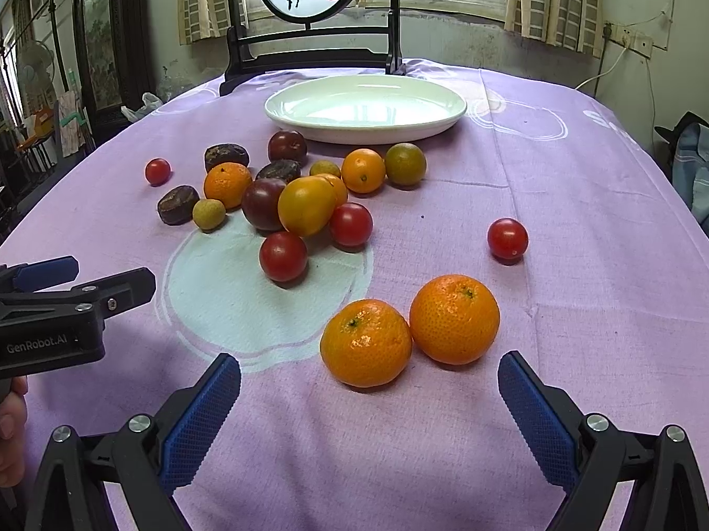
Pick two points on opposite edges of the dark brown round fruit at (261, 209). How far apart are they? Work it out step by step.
Physical span ~ 3.8 cm
Endpoints: (260, 230), (265, 177)
Span in the image = sqrt((265 - 260)**2 + (230 - 177)**2) = 53 px
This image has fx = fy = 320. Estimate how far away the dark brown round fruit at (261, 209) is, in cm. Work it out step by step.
Distance from the camera = focal length * physical span / span in the image = 320 * 3.8 / 53 = 22.9 cm
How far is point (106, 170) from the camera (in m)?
0.338
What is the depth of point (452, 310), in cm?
14.3
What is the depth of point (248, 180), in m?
0.256
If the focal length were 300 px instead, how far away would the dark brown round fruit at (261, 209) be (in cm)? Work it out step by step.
Distance from the camera = focal length * physical span / span in the image = 300 * 3.8 / 53 = 21.5 cm
